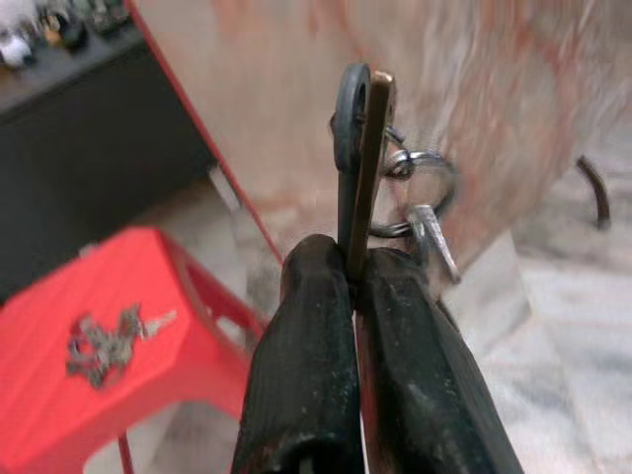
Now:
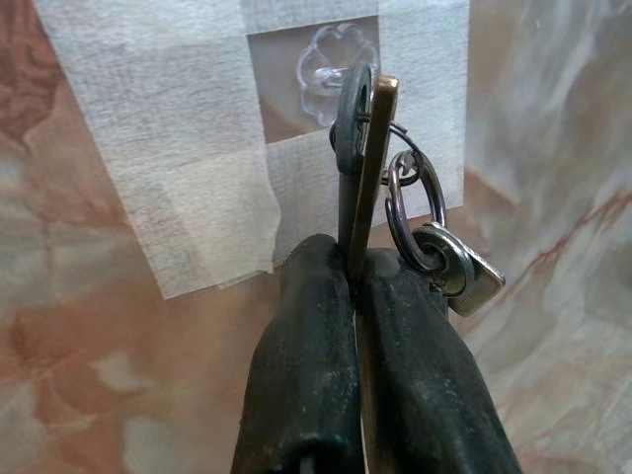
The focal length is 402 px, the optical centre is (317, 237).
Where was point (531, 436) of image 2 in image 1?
[504, 26]
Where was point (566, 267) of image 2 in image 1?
out of view
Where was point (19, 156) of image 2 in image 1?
out of view
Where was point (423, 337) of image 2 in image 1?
on the gripper
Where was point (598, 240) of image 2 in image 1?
out of view
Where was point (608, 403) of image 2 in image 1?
[568, 31]
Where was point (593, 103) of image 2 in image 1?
out of view
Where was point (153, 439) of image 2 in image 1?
out of view
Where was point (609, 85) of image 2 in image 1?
out of view
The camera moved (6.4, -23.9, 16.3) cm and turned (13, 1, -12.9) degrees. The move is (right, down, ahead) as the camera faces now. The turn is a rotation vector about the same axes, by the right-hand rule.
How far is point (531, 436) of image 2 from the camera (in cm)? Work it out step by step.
Match in image 1: (504, 26)
Lens distortion: small
With the camera's turn undone = (504, 26) rotated by (-13, -1, 12.9) degrees = (511, 173)
Parallax in y = 173 - 436 = -263 px
Pixels from centre = 173 - 237 = -64 px
Depth = (focal length * move down - pixels from centre * move ahead) / parallax = (402 * (-23.9) - (-64) * 16.3) / (-263) = (-9607.8 - (-1043.2)) / (-263) = -8564.6 / (-263) = 32.6 cm
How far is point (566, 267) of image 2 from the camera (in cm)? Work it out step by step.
Match in image 1: out of view, so can't triangulate
Depth ~ 22.1 cm
